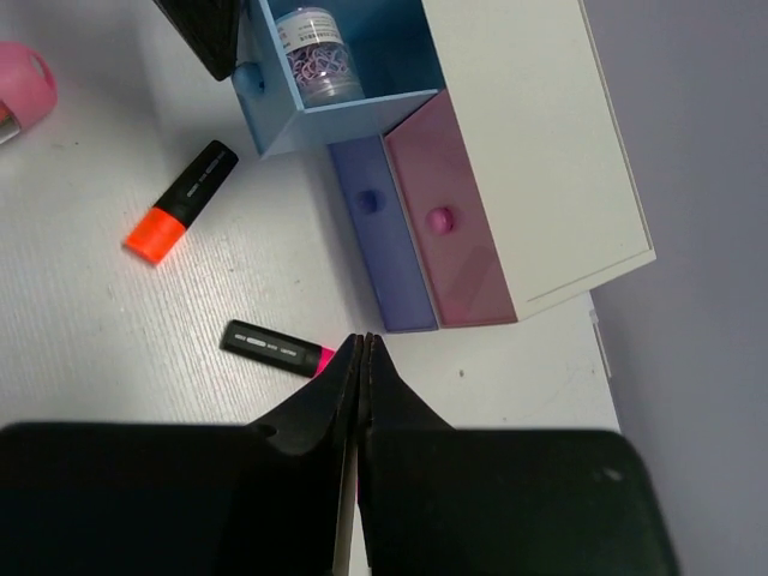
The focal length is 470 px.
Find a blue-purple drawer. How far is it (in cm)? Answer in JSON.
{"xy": [369, 191], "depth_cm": 38.6}
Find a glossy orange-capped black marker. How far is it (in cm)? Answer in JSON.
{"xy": [177, 209], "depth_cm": 33.1}
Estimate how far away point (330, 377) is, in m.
0.106
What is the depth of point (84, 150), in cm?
32.0
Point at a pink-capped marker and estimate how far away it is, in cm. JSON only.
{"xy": [268, 347], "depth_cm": 35.5}
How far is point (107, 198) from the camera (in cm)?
32.4
